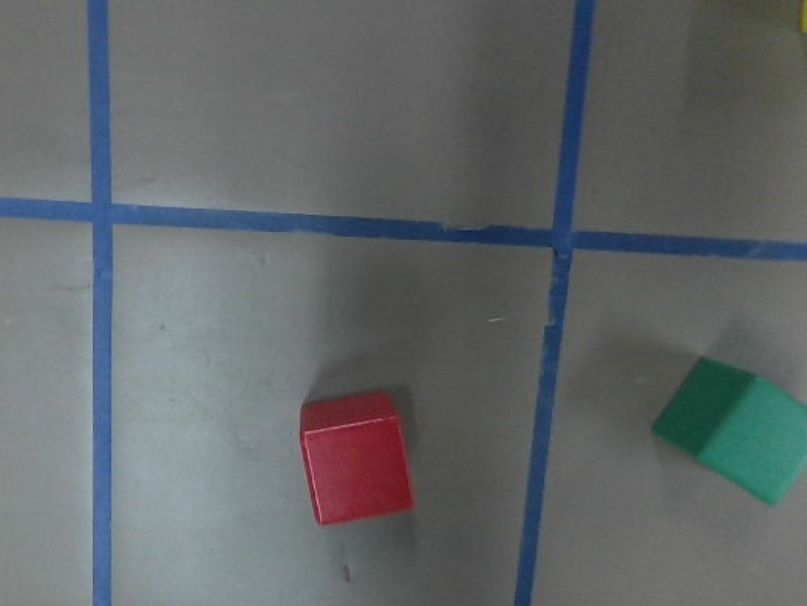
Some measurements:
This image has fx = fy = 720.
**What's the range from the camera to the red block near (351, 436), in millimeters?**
345 millimeters

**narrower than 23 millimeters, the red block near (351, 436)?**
no

